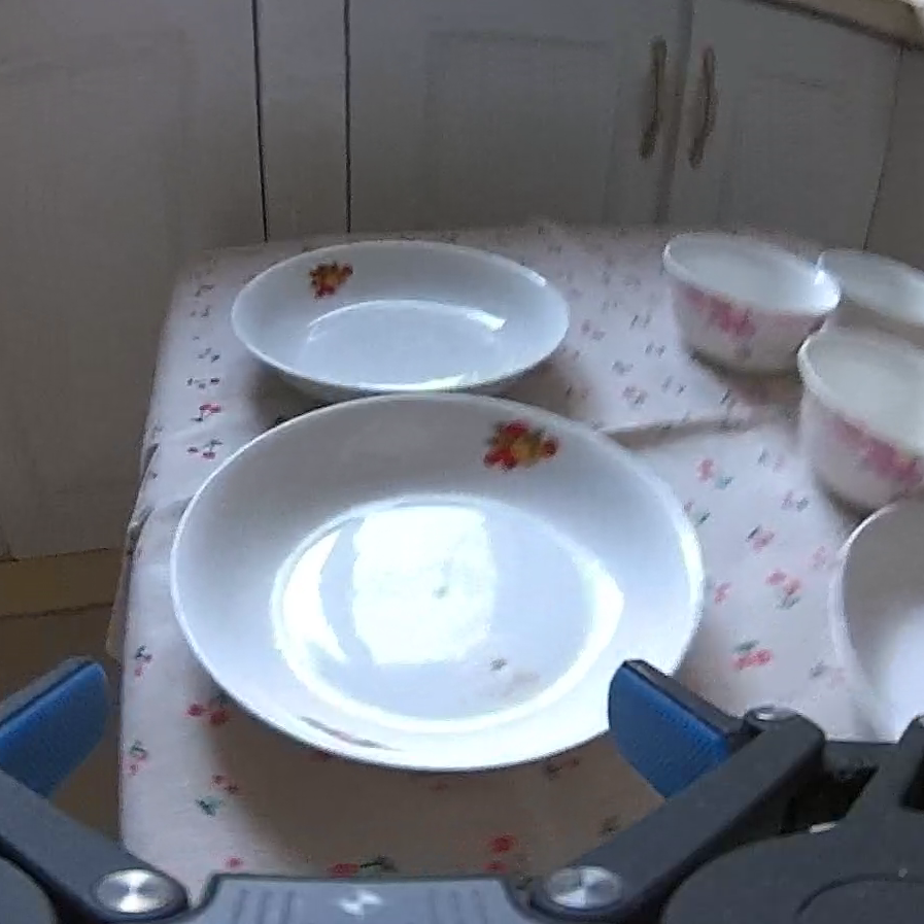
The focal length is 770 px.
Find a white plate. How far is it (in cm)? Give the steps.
Location: (433, 584)
Opposite edges: (172, 582), (702, 582)
Size in the image = 702 - 172 = 530 px
Actual size: about 17.8 cm
Depth = focal length * actual size / size in the image = 770 * 17.8 / 530 = 25.9 cm
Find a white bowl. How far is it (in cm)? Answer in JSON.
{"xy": [862, 454], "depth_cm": 28.3}
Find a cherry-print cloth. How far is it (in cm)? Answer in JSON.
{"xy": [215, 793], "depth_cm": 21.7}
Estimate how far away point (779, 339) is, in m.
0.377
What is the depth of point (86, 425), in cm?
85.5
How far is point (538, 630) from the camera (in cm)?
26.2
